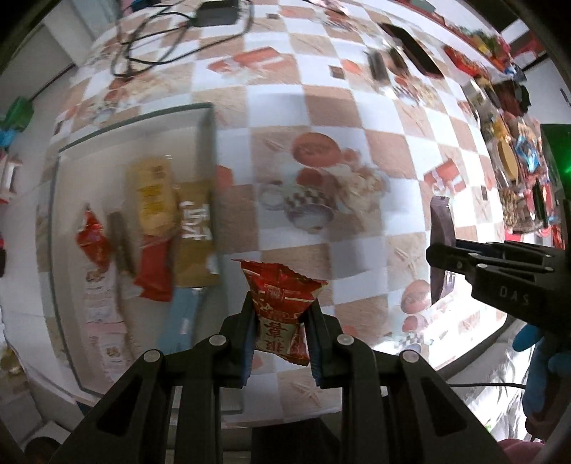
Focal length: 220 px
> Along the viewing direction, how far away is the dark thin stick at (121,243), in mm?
168 mm.
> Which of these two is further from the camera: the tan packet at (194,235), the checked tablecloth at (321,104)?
The checked tablecloth.
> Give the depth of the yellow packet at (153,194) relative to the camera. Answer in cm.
15.8 cm.
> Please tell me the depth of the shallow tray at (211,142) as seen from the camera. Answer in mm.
192 mm.
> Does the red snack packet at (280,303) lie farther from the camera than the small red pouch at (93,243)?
No.
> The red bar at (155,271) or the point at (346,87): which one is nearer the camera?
The red bar at (155,271).
